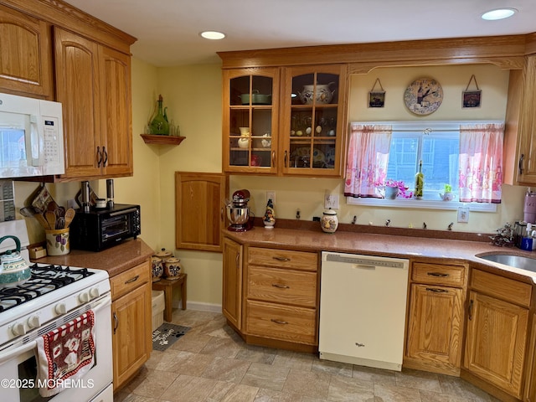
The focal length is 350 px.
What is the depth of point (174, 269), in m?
3.426
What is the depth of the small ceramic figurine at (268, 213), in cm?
321.9
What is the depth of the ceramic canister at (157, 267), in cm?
336.9
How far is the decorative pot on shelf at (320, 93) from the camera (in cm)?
286.5
